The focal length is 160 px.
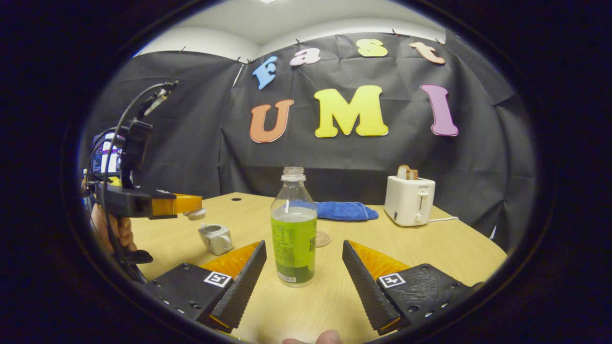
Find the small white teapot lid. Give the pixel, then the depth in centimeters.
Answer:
(196, 214), 21.5 centimeters

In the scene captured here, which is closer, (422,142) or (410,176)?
(410,176)

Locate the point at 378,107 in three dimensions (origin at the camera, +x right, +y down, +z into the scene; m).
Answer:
(0.340, -0.369, 0.605)

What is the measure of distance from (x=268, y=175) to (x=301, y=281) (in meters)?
0.723

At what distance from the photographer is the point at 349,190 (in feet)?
2.232

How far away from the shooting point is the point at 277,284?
0.615ft

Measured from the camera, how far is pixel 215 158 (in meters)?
1.000

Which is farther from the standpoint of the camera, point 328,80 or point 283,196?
point 328,80

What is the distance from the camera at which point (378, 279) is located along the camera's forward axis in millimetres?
65

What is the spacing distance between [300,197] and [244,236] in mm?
287

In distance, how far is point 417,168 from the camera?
0.529 meters

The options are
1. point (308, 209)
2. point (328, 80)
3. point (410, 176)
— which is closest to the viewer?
point (308, 209)

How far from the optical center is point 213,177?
3.229 ft

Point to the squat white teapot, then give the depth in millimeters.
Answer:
[216,237], 242 millimeters

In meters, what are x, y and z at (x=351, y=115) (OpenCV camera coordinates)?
(0.212, -0.332, 0.664)

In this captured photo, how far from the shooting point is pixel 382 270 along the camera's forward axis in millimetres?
79

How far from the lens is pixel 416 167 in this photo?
1.743ft

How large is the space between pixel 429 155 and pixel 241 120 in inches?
45.86

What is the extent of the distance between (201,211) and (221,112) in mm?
1152
